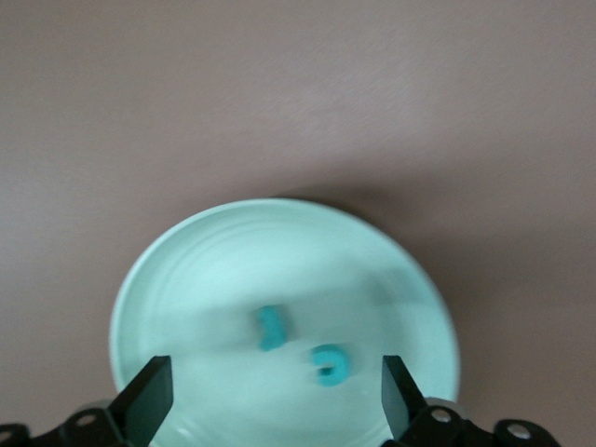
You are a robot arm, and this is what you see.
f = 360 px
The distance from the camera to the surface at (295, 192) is 8.1 in.
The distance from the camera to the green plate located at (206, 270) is 8.4 in.
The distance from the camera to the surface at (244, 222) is 7.8 in.
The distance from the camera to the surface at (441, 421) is 4.0 in.
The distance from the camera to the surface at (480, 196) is 7.6 in.
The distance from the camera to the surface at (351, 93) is 7.5 in.
